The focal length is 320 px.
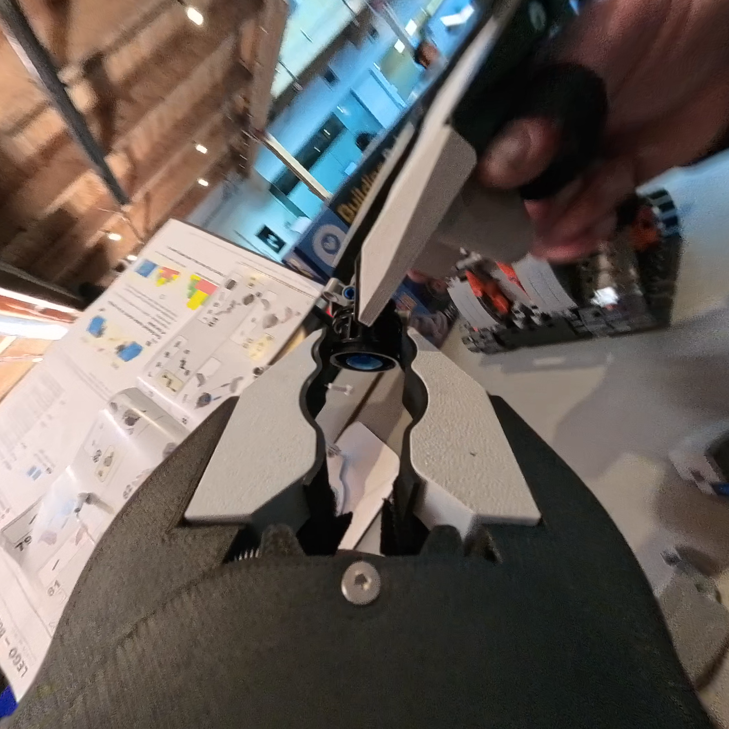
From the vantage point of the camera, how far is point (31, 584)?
0.28 m

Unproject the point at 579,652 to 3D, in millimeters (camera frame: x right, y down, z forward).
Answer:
(29, 39, 42)

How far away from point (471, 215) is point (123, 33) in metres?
4.96

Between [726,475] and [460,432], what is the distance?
0.18m

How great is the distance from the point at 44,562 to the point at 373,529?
303 millimetres

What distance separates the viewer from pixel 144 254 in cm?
43.3

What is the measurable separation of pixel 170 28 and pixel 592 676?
5.59m

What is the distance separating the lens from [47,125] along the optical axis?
3075 millimetres

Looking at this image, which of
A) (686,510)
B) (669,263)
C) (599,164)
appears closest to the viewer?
(599,164)

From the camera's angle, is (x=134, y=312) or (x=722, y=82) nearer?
(x=722, y=82)

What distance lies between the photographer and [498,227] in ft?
0.39

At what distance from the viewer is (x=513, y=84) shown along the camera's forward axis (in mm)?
98

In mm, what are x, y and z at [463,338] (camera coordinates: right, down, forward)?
(105, -28, 333)

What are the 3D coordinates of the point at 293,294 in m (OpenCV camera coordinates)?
(-0.079, -0.079, 0.352)

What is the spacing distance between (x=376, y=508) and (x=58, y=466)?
335mm

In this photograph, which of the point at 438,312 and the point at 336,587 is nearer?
the point at 336,587

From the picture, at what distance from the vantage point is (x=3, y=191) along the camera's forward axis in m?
3.15

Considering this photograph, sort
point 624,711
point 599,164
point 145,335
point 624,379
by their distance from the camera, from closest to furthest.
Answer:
1. point 624,711
2. point 599,164
3. point 624,379
4. point 145,335

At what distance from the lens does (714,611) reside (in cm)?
13.1

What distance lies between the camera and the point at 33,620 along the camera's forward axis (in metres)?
0.27

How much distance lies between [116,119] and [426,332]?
16.765 ft

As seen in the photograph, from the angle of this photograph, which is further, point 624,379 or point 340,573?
point 624,379

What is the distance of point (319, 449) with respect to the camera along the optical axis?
0.250 ft
